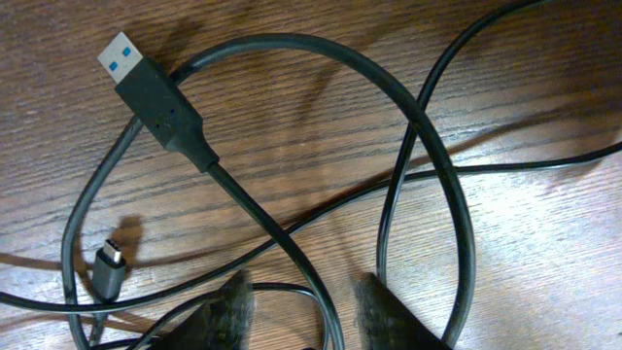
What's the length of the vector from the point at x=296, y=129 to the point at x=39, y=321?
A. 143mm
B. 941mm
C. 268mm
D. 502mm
A.
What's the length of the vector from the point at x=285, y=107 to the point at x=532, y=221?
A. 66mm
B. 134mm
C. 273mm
B.
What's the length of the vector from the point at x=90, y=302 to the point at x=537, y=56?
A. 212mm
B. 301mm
A.
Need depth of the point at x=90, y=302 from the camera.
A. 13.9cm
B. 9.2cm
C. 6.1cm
A.
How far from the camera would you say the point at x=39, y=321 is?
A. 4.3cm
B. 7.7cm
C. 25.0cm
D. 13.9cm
D.
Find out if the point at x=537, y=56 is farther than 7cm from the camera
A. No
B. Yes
B.
